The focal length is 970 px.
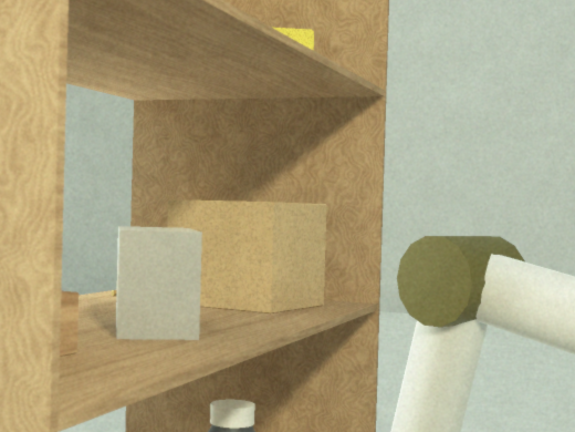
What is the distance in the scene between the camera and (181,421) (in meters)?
0.865

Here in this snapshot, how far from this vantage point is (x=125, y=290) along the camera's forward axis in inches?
21.41

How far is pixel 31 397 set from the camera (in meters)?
0.336

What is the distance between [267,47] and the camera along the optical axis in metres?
0.575

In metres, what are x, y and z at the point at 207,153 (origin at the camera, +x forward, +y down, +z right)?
(0.858, -0.056, -0.071)

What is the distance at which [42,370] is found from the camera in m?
0.334

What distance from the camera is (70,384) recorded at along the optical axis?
401 mm

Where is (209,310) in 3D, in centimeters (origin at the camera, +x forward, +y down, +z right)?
(71.0, 7.0, -5.8)

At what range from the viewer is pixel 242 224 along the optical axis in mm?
714

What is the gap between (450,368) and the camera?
915 mm

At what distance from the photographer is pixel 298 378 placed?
2.725 ft

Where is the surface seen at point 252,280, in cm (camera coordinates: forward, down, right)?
(71.0, 4.8, -2.6)
